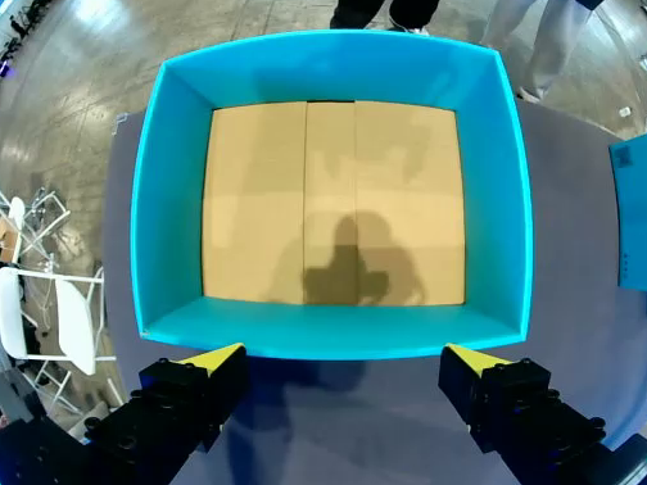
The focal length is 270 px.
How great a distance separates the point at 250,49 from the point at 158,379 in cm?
29.3

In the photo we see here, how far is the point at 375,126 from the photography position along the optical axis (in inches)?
13.17

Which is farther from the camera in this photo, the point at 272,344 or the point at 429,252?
the point at 429,252

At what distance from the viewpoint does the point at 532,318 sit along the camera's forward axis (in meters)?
0.318

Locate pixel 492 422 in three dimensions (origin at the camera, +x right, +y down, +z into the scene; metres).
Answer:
(0.045, 0.049, 0.051)

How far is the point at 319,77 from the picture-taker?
0.285m

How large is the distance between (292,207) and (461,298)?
25.3 cm

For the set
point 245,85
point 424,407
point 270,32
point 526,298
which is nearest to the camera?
point 526,298

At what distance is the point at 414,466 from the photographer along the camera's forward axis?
1.073 ft

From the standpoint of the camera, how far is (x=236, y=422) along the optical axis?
35.0 centimetres

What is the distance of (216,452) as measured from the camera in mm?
353

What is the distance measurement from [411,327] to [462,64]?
288mm

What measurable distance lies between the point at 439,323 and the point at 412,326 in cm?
3.0

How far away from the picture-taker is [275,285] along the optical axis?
1.120 feet

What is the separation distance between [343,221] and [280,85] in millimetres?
195

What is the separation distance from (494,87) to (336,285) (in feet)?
0.977

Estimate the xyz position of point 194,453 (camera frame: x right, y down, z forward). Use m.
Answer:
(-0.257, 0.397, 0.356)

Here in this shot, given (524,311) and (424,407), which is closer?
(524,311)

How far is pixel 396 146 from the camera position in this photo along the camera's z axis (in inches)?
13.10

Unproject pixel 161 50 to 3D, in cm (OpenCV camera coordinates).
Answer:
(-111.4, -126.6, 122.2)

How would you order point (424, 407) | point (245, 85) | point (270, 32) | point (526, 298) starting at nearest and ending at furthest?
point (526, 298)
point (245, 85)
point (424, 407)
point (270, 32)

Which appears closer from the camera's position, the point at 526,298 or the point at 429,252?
the point at 526,298

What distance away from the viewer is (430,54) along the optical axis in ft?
0.712
